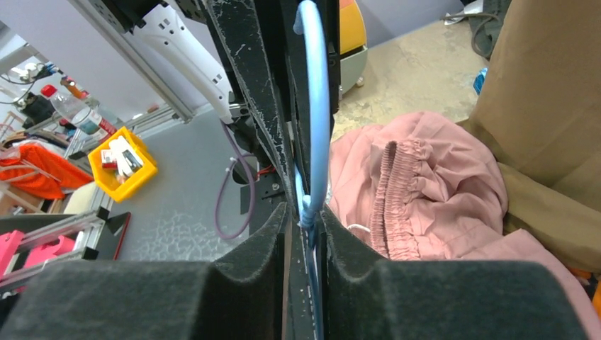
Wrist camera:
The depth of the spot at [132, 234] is 26.7 inches.
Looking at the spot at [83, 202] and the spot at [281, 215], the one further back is the spot at [83, 202].
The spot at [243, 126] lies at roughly 20.3 inches from the camera.
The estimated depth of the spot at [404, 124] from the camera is 19.3 inches.
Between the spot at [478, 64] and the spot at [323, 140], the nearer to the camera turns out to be the spot at [323, 140].
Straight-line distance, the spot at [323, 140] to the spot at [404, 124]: 16.8 inches.
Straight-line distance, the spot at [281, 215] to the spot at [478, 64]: 24.5 inches.
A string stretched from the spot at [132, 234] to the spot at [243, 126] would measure 15.3 inches.
